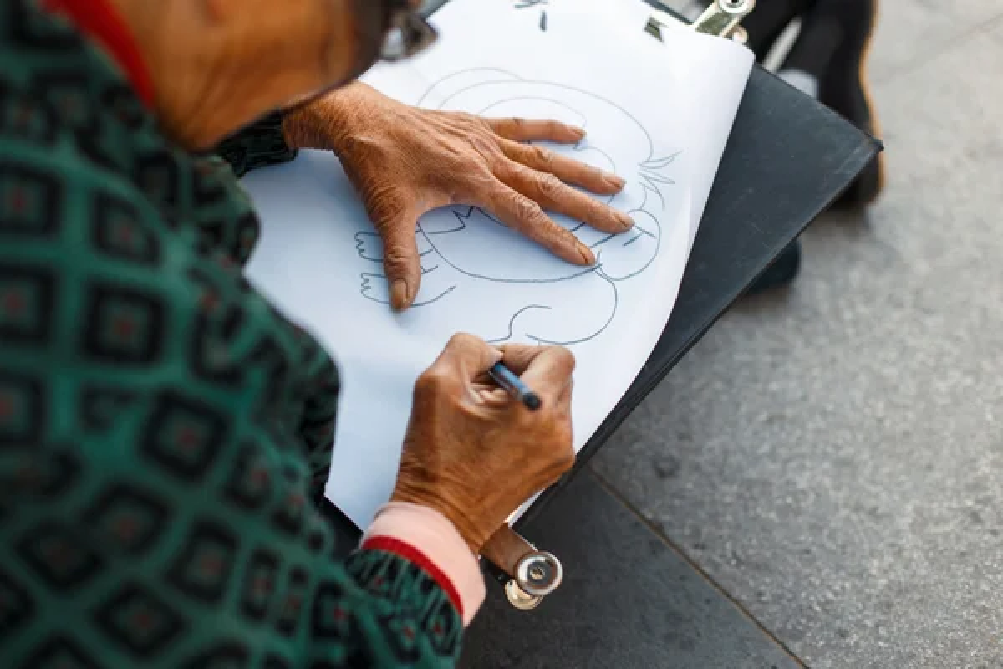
> What's the camera depth reading for the red knit cuff at (417, 561)?
689 millimeters
> Guess how far the metal clipboard clip at (524, 567) is from the lens.
738 millimeters
> What's the depth to pixel (345, 270)?
825 millimeters
> At what distance from the camera does pixel (142, 45) appear?
568 millimeters
> Can you tell me which is farther away, pixel (569, 303) or pixel (507, 24)?
pixel (507, 24)
